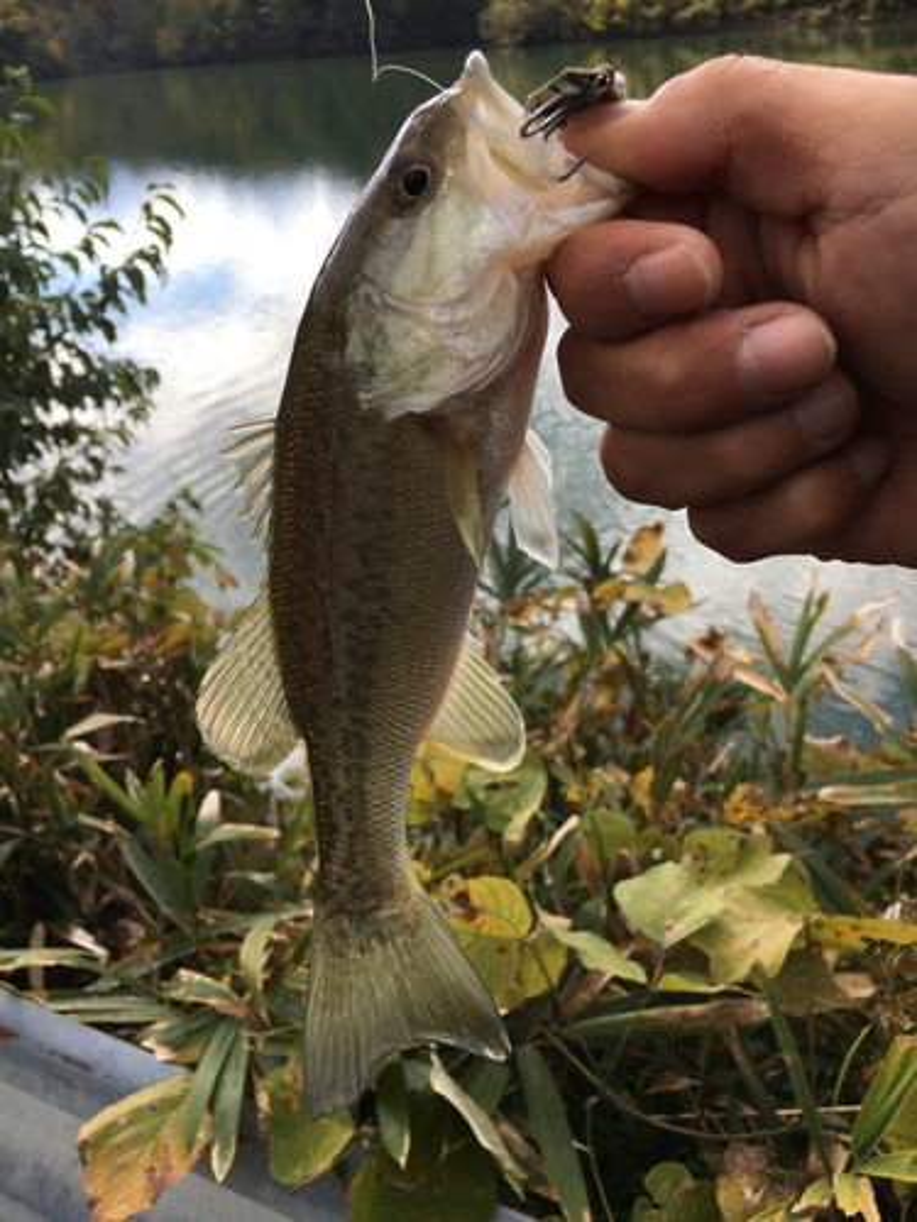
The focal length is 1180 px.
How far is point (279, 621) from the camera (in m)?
0.263
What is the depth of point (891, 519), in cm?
29.8
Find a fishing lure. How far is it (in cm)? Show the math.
Pixel: (570, 98)
Edges: (519, 130), (622, 74)
Size in pixels = √((622 - 519)² + (130 - 74)²) = 117 px
Actual size ≈ 2.3 cm
Distance from the camera = focal length · actual size / size in pixels = 1180 · 2.3 / 117 = 23.2 cm
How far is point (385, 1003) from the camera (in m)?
0.271
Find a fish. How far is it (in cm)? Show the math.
Pixel: (397, 551)
Edges: (316, 1115), (478, 52)
Size in pixels = √((478 - 316)² + (1115 - 52)²) = 1075 px
Actual size ≈ 23.0 cm
Distance from the camera = focal length · actual size / size in pixels = 1180 · 23.0 / 1075 = 25.2 cm
